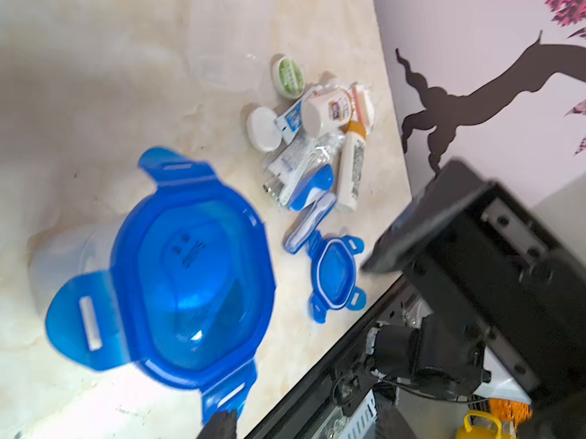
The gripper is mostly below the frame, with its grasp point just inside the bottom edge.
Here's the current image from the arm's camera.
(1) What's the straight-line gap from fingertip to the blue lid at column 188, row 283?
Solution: about 88 millimeters
